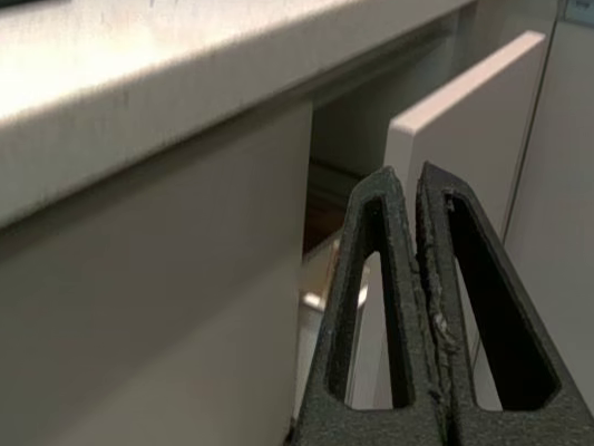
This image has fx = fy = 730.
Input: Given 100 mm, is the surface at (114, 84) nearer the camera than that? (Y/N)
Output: N
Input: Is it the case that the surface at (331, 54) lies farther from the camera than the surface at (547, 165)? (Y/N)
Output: N
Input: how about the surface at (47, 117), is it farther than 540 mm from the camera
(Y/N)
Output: N
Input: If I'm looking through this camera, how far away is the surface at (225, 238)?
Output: Approximately 463 mm
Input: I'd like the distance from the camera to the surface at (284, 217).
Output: Approximately 528 mm
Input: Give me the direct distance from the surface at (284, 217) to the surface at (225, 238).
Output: Approximately 75 mm
